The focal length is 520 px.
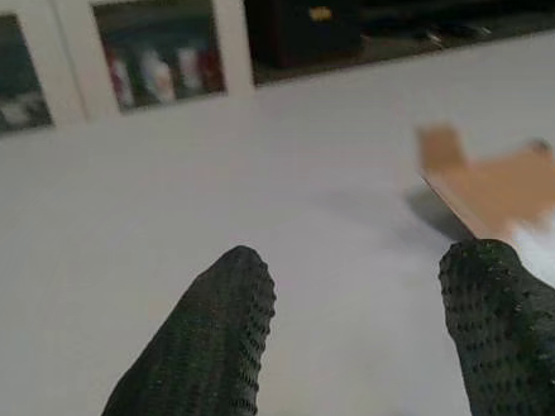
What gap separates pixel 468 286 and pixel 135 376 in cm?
5.6

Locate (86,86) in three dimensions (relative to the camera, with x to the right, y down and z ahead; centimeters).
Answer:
(-35.7, -22.7, 99.9)

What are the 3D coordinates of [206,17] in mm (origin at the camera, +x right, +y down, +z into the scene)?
(-140, -380, 1048)

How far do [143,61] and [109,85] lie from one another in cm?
9.1

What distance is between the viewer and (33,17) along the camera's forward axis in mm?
921

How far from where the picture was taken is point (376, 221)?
1.177 ft

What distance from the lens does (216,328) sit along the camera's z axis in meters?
0.071

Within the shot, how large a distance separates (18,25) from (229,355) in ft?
3.327

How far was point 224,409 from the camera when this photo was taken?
0.061m

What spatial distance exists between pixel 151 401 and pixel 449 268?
6.3cm

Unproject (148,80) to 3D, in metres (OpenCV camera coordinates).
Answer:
(-0.265, -0.263, 1.092)

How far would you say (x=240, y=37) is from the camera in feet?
3.518

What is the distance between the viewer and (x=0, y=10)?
903 millimetres

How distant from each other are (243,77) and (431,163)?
835 millimetres

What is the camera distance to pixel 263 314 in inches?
3.47

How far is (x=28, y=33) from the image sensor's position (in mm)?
929

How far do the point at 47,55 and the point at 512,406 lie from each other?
1.034m

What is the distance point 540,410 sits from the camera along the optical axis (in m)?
0.060
